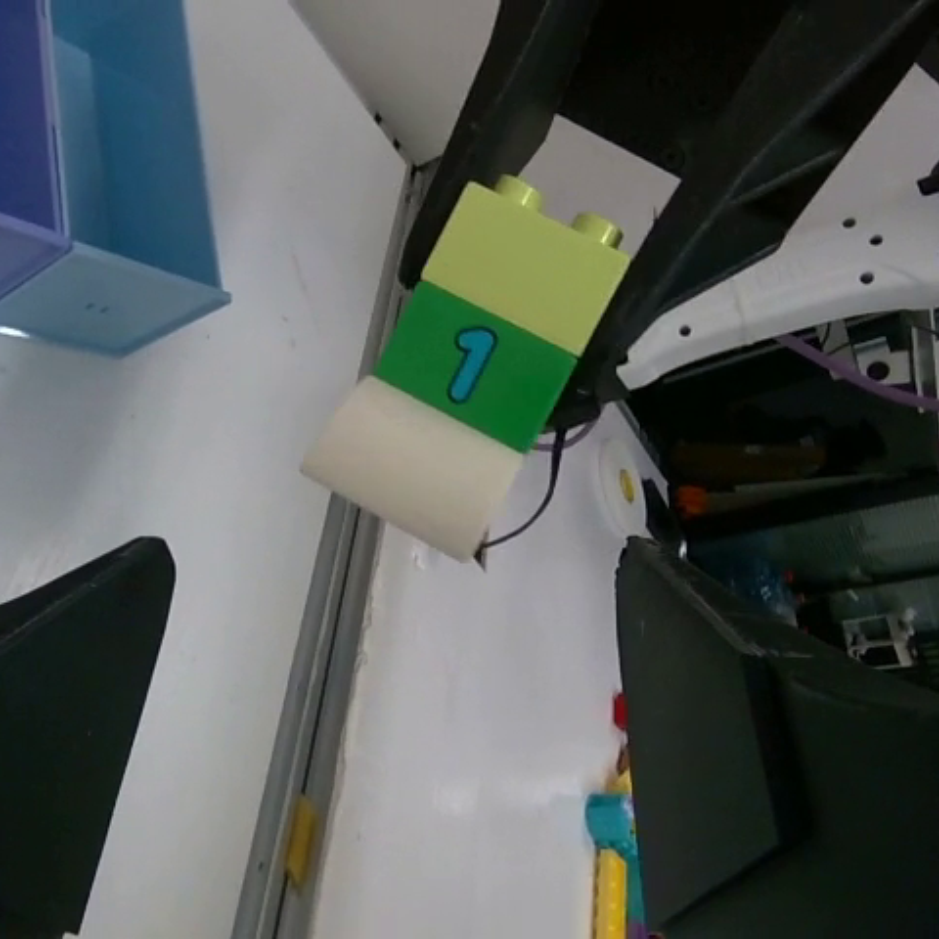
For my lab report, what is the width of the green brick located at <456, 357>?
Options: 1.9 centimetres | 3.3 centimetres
1.9 centimetres
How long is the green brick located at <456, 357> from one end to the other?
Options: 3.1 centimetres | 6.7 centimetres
3.1 centimetres
